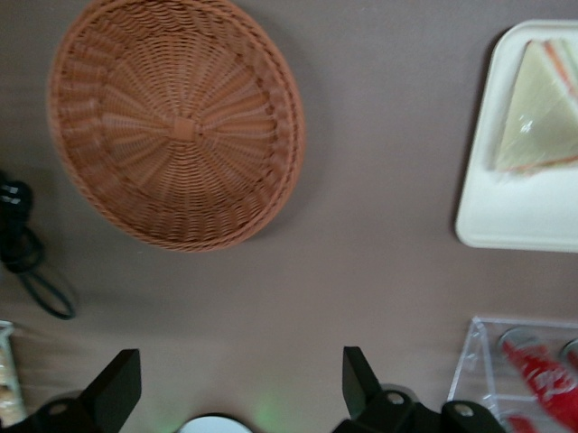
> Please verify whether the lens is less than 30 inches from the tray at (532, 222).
Yes
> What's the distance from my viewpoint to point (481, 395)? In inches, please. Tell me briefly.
22.4 inches, roughly.
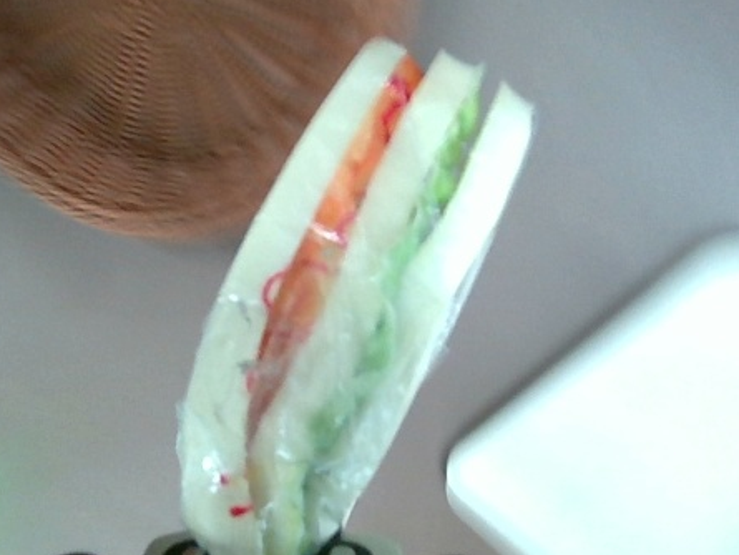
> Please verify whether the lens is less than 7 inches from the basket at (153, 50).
No
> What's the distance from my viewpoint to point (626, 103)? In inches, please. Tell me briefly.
14.8 inches, roughly.
